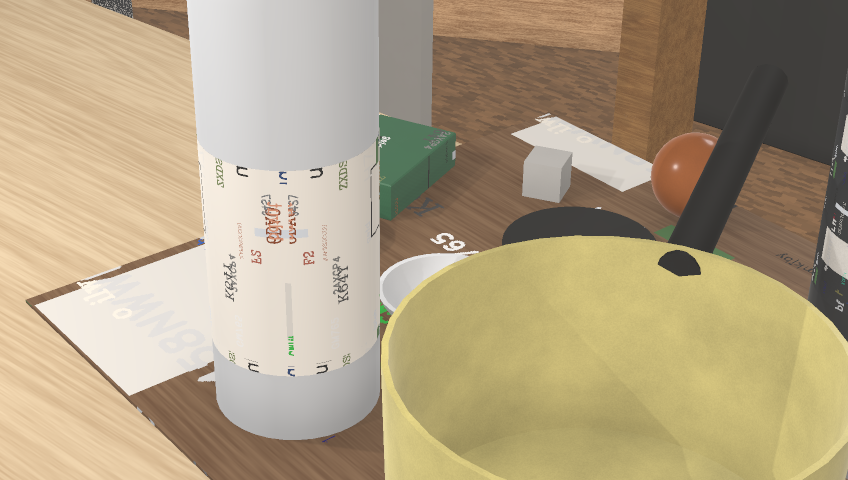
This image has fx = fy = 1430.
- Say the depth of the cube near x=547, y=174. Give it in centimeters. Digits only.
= 94.9
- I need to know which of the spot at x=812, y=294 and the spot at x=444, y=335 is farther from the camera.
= spot at x=812, y=294
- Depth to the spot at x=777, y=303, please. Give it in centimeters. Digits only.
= 65.3
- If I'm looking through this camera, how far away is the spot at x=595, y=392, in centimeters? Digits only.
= 72.8
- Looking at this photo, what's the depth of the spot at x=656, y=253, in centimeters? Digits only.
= 68.4
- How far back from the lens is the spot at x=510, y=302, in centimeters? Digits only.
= 69.2
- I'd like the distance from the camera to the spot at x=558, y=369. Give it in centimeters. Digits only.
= 72.0
